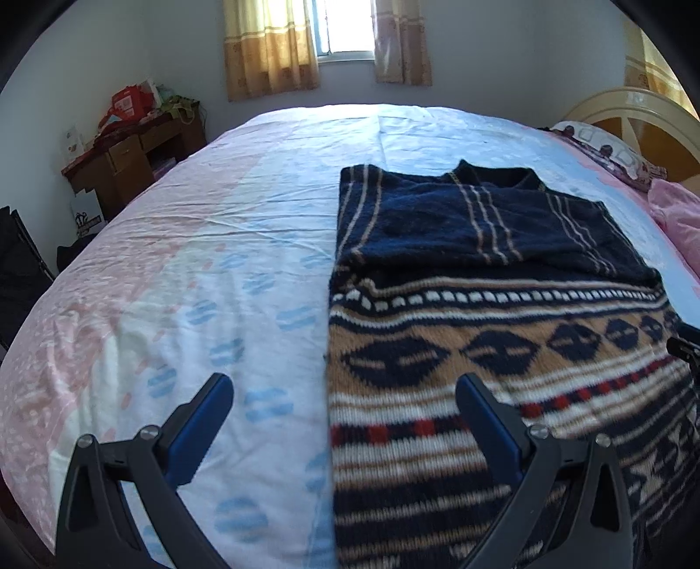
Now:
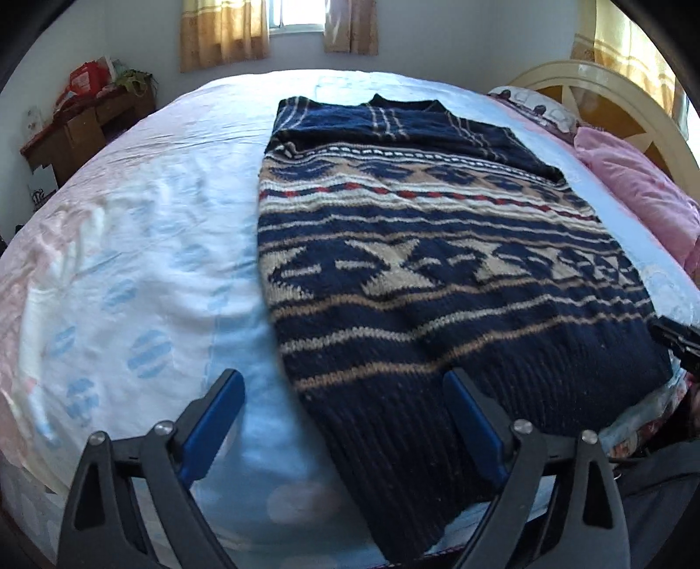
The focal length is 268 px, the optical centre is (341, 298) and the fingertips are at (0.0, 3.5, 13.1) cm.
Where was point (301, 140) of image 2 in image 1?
[382, 270]
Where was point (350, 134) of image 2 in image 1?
[451, 260]
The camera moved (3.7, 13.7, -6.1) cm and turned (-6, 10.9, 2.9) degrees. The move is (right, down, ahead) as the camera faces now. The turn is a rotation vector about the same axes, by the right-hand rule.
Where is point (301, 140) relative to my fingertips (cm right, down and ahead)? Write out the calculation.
Same point in image 1: (382, 270)
Lens distortion: too large to triangulate
Depth ≈ 26.0 cm
Right of the camera ≈ -4.5 cm
Down from the camera ≈ -17.7 cm
From the fingertips = (right, down, depth) − fingertips = (-4.5, -17.7, 26.0) − (0.0, 3.5, 13.1) = (-4.5, -21.2, 12.9) cm
Between the fingers? no
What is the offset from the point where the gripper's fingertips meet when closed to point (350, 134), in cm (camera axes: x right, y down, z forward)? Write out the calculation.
Same point in image 1: (451, 260)
Lens distortion: too large to triangulate
Depth ≈ 27.3 cm
Right of the camera ≈ 1.0 cm
Down from the camera ≈ -19.3 cm
From the fingertips = (right, down, depth) − fingertips = (1.0, -19.3, 27.3) − (0.0, 3.5, 13.1) = (1.0, -22.8, 14.2) cm
Between the fingers? no
